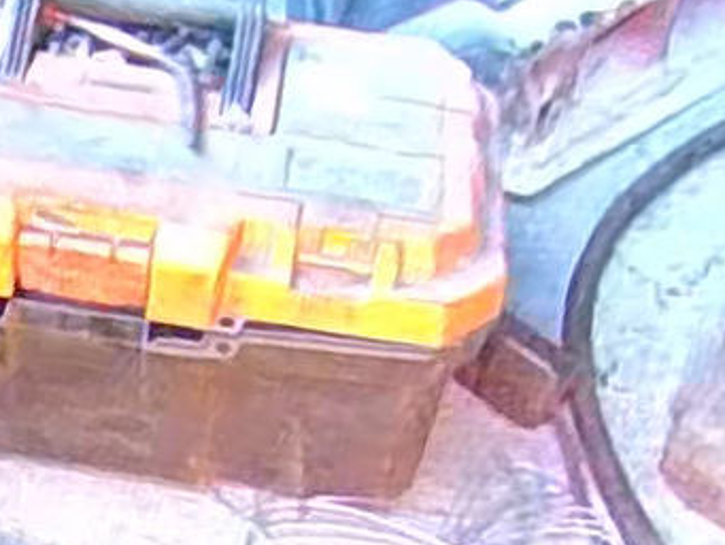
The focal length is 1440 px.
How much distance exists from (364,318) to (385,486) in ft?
0.46

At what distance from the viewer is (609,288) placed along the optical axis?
97.1 centimetres

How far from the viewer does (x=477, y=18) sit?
0.94m

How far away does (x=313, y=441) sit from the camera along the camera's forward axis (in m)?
0.76

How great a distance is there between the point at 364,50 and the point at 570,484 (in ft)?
0.88

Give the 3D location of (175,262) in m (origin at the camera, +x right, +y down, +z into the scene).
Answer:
(-0.087, -0.004, 0.664)

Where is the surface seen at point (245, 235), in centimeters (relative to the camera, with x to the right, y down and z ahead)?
(-5.5, -1.7, 66.6)

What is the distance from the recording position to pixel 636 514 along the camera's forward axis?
2.700 feet

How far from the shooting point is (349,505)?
797mm

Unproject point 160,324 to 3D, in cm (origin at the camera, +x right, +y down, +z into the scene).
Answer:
(-9.5, 2.5, 67.3)

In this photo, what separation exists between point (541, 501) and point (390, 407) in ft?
0.46

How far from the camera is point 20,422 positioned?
0.76 metres

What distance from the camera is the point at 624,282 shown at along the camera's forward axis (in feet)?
3.23

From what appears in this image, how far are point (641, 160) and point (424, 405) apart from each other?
43.9 centimetres

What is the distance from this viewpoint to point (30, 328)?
687 millimetres

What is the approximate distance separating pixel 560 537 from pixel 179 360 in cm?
24.0

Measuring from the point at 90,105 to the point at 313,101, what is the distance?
0.11 m

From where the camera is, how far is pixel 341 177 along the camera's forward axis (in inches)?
27.51
